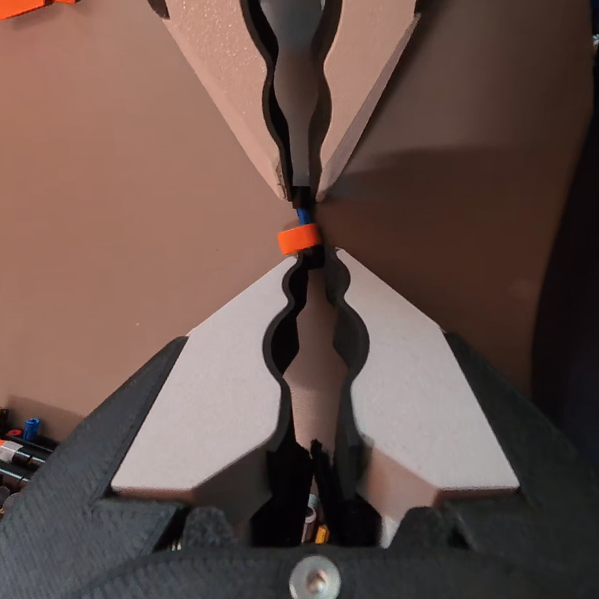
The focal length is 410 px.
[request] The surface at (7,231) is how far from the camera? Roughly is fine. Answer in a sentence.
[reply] The camera is separated from the surface at (7,231) by 7in.
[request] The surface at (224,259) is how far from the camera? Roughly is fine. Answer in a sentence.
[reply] The camera is separated from the surface at (224,259) by 6in.
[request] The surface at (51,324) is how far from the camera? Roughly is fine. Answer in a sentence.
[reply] The camera is separated from the surface at (51,324) by 7in.
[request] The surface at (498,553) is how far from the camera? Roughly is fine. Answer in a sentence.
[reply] The camera is separated from the surface at (498,553) by 2in.
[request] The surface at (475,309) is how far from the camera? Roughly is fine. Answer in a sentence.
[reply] The camera is separated from the surface at (475,309) by 6in.
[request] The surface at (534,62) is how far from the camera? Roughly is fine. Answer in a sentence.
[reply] The camera is separated from the surface at (534,62) by 5in.
